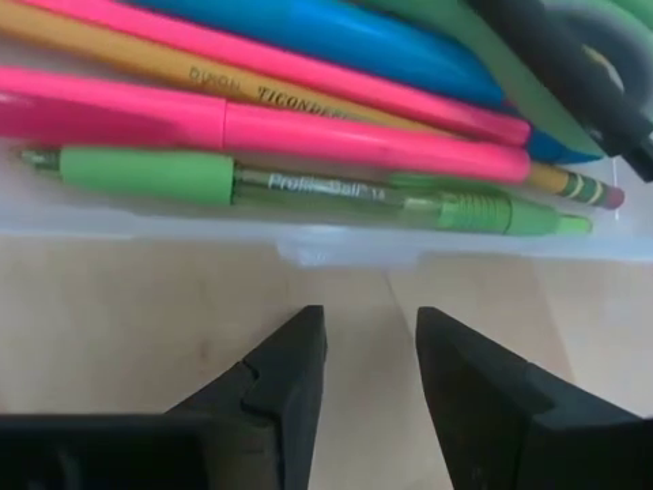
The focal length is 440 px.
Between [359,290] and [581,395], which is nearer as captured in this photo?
[581,395]

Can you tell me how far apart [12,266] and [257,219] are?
47 millimetres

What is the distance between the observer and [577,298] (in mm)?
119

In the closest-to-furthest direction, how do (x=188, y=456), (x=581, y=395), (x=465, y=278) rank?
1. (x=188, y=456)
2. (x=581, y=395)
3. (x=465, y=278)

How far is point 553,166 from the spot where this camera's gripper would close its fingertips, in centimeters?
6.0

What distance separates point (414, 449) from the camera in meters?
0.10

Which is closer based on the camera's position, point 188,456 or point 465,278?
point 188,456

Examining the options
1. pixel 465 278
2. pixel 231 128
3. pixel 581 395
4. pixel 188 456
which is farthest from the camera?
pixel 465 278

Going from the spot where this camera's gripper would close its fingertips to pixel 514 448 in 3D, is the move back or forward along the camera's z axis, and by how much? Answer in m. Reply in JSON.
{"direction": "back", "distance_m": 0.047}

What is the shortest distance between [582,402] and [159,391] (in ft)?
0.24

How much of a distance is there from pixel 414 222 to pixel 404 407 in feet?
0.14

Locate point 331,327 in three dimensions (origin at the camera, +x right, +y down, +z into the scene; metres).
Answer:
(0.001, 0.018, 0.099)

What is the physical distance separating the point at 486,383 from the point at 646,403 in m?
0.09

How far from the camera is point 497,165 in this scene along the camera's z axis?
0.10m

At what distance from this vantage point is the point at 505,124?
10.2cm

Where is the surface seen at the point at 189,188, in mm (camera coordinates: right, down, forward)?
(-26, -11, 83)

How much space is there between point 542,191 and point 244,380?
87 mm

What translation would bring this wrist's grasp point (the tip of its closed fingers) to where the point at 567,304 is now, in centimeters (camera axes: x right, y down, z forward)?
(5.4, -0.4, 0.8)

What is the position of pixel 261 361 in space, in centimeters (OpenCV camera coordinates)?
(-1.1, 2.0, 7.5)

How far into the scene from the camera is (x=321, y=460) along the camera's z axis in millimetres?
95

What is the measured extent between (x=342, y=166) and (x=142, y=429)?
7.2 cm

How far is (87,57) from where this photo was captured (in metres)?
0.08

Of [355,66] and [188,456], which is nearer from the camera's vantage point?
[188,456]

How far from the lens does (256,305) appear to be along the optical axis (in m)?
0.09

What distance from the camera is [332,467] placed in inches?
3.76

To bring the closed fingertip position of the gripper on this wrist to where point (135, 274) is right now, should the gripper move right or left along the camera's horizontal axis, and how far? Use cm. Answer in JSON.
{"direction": "left", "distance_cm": 4.9}

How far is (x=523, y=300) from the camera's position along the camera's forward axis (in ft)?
0.37
